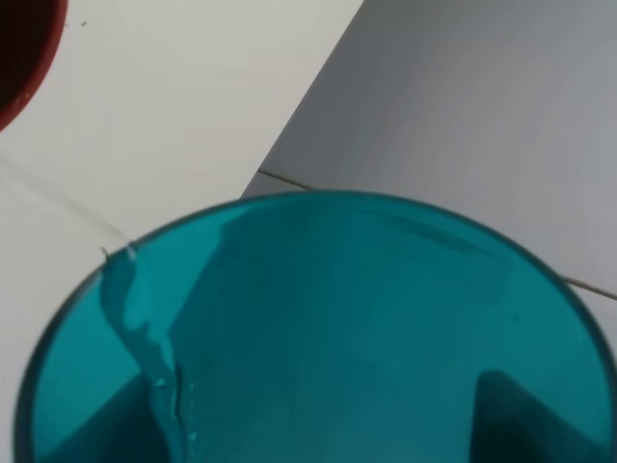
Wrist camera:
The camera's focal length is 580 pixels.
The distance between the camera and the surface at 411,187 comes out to 52.5 centimetres.
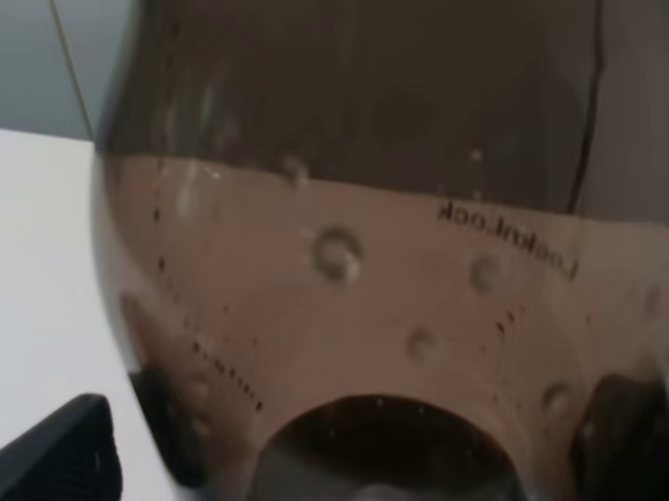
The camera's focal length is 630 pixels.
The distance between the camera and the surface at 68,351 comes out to 26.1 centimetres.
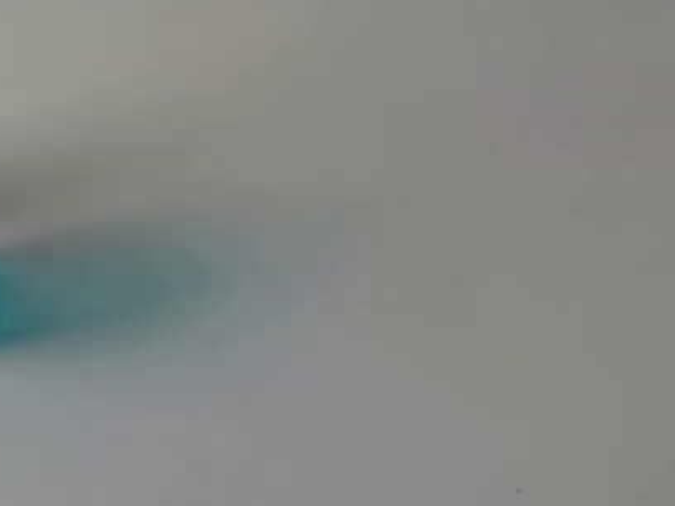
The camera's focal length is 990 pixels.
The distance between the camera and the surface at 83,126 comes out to 57.0 centimetres.
